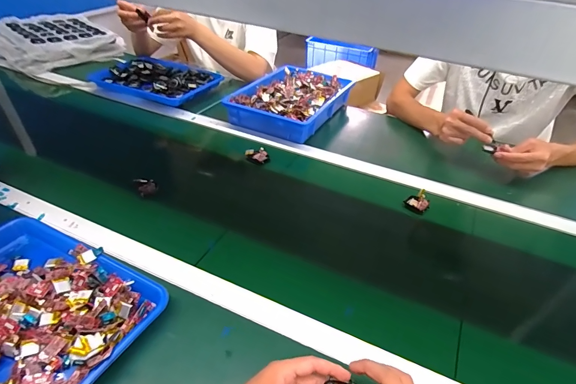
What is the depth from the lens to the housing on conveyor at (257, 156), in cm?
78.4
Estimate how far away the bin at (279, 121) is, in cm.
92.0
